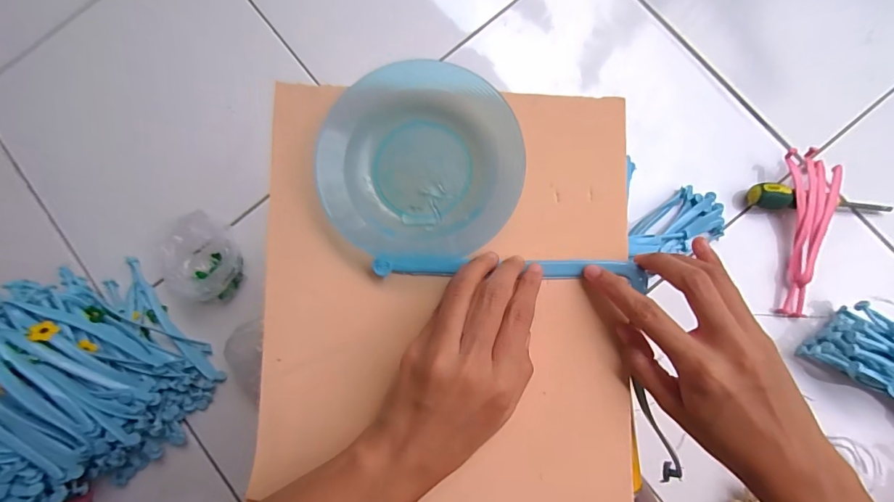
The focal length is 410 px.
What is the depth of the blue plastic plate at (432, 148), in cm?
27.1
